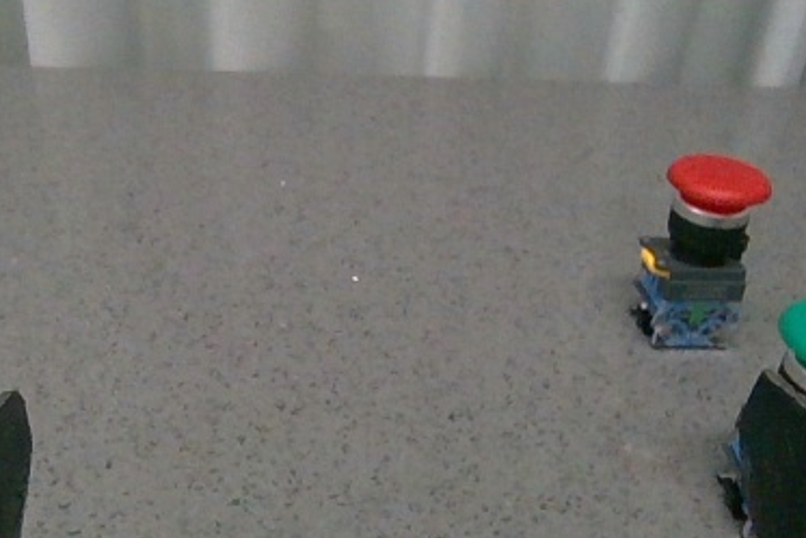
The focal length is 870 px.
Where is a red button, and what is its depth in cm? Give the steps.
Pixel: (716, 184)
Edge pixels: (673, 183), (770, 183)
Size in the image = 770 − 673 = 97 px
Physical size ≈ 3.6 cm
Depth = focal length × physical size ÷ size in the image = 870 × 3.6 ÷ 97 = 32.3 cm
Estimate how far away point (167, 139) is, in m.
0.555
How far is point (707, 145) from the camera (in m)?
0.560
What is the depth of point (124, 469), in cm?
30.2
